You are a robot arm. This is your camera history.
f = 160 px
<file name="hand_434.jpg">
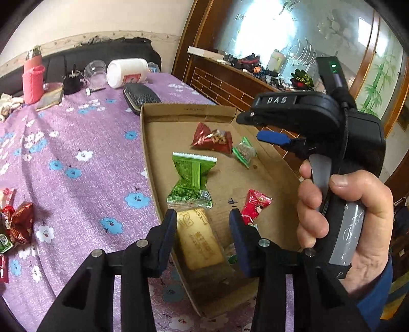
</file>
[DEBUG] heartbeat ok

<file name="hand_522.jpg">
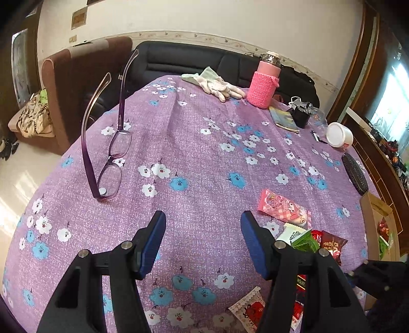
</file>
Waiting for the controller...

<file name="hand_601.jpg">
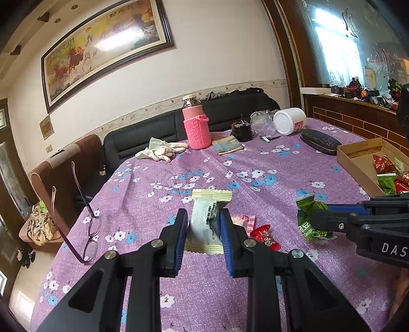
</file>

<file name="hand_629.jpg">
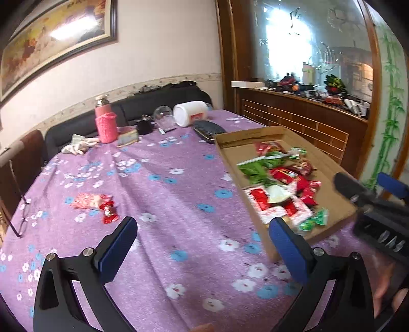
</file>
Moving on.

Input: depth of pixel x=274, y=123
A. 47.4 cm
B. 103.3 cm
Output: B
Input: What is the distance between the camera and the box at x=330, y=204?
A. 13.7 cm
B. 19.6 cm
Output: B
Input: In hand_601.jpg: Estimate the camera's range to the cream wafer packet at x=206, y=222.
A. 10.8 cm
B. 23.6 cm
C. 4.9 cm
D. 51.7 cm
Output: A
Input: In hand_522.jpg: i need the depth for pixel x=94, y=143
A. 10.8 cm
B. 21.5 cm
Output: B
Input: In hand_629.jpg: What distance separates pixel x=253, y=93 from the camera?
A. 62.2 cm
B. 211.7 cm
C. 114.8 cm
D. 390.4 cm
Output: C
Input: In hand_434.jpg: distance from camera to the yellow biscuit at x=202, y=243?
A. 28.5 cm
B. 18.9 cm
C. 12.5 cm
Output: C
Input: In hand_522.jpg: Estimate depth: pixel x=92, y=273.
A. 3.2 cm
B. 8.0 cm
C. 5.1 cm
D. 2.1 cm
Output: C
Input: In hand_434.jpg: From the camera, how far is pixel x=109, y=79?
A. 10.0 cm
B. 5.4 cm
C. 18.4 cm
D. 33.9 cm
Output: D
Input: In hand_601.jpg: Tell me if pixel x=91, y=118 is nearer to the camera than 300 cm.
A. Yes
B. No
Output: A
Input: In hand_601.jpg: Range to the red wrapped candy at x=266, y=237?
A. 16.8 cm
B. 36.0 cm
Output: A
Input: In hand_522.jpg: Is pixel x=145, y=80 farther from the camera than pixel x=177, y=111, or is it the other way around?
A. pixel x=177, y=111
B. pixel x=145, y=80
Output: B
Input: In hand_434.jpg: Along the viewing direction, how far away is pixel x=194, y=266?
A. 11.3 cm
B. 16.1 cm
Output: A
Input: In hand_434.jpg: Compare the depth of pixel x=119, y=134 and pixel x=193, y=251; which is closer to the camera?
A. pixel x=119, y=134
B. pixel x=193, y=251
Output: B
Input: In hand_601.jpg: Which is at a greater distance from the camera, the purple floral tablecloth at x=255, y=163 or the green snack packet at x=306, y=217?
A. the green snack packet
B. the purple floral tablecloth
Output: B
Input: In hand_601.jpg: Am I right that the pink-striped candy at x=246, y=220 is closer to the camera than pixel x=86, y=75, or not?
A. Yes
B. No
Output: A
